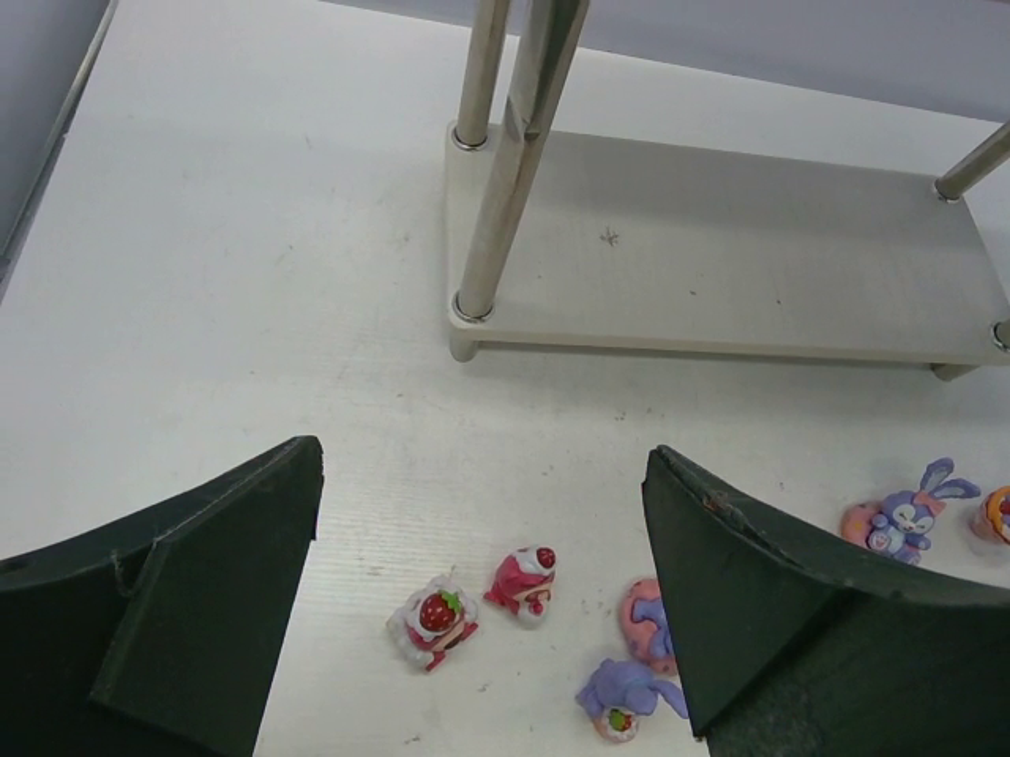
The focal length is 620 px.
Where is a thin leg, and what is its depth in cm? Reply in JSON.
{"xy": [553, 32], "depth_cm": 24.0}
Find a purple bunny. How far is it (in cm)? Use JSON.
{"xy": [622, 693], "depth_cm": 36.4}
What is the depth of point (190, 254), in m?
0.49
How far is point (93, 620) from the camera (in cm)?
6.7
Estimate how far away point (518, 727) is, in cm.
39.6
